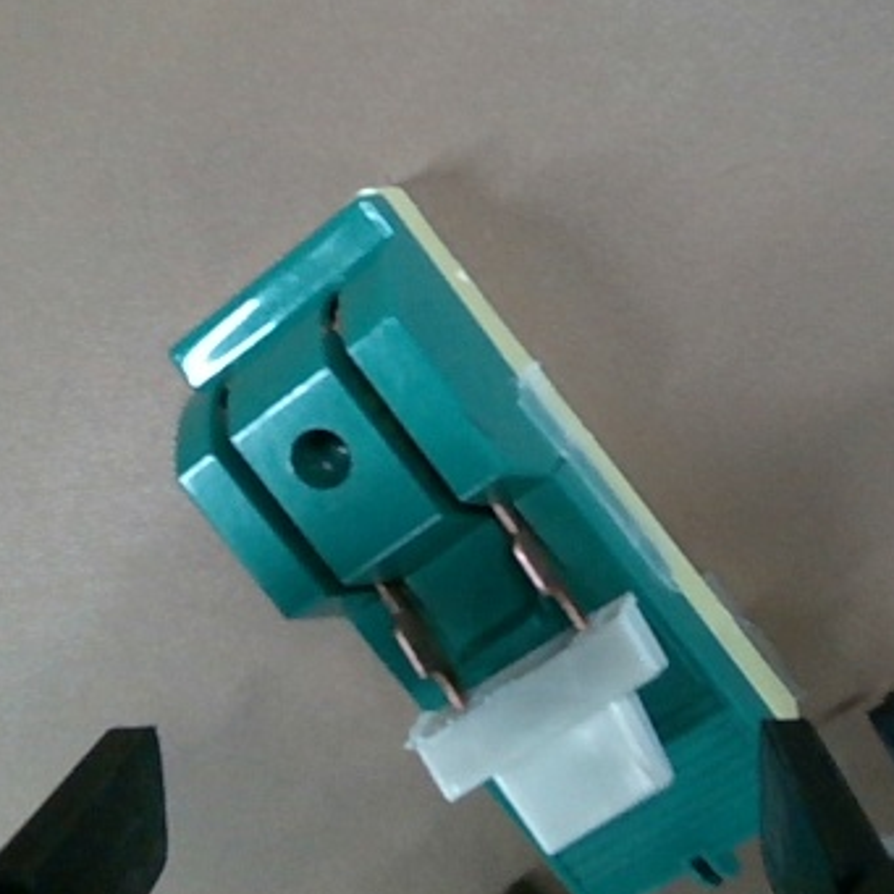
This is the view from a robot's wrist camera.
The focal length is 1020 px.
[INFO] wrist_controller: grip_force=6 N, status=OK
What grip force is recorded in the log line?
The recorded grip force is 6 N.

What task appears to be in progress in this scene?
A gripper appears to be approaching or operating a green switch-like device with a white handle.

In which lateral direction, left or right, does the lever at x=572, y=751 sit relative to the gripper?
Right

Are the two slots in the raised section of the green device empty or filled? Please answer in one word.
Empty

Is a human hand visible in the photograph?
No, there is no human hand visible in the photograph.

